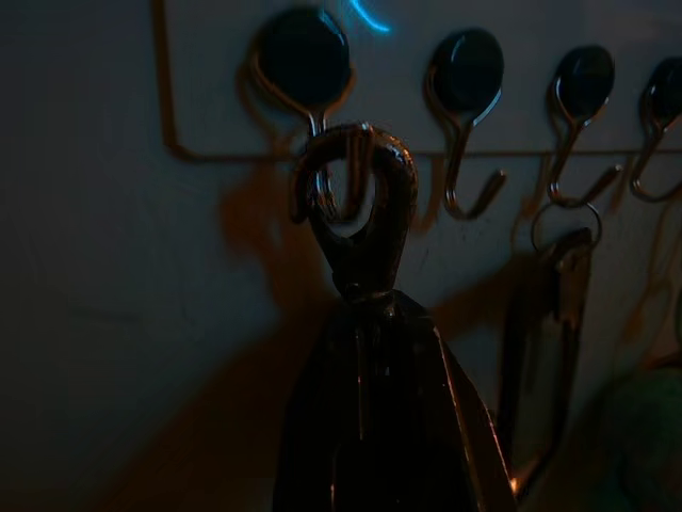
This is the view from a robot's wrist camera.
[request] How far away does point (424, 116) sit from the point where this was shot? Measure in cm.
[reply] I'd estimate 9.8cm.
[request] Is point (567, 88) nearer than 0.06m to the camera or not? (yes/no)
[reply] No.
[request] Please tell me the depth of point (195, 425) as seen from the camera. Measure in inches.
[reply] Depth: 3.8in.
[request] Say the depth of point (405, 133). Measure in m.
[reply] It's 0.097m away.
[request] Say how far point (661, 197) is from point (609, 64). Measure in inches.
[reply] ~2.8in
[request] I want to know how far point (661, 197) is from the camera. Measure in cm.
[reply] Approximately 15.9cm.
